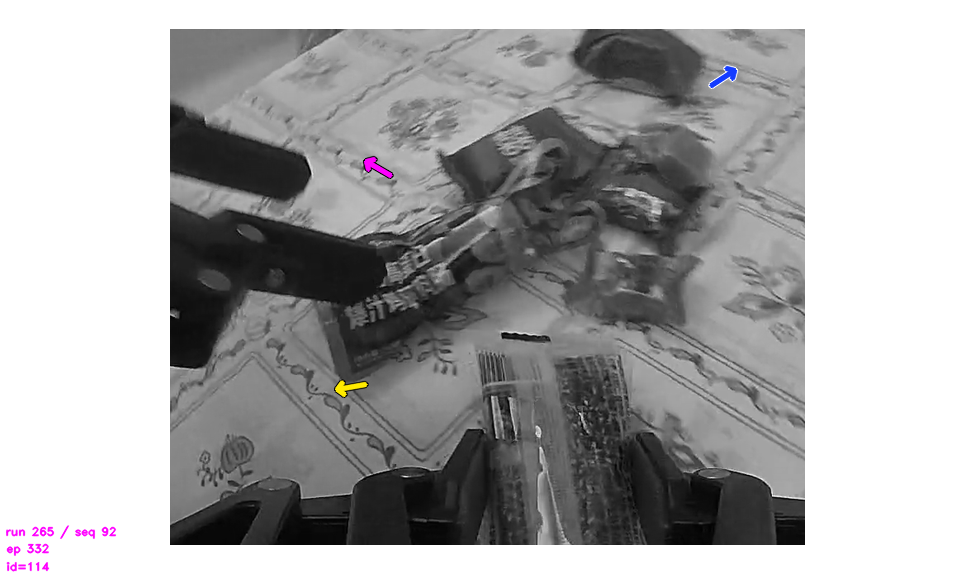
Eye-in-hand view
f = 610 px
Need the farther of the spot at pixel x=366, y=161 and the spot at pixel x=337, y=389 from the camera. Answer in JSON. {"result": "spot at pixel x=366, y=161"}
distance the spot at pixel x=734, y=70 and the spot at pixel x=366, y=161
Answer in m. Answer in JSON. {"result_m": 0.203}
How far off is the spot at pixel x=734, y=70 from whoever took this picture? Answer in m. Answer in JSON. {"result_m": 0.310}
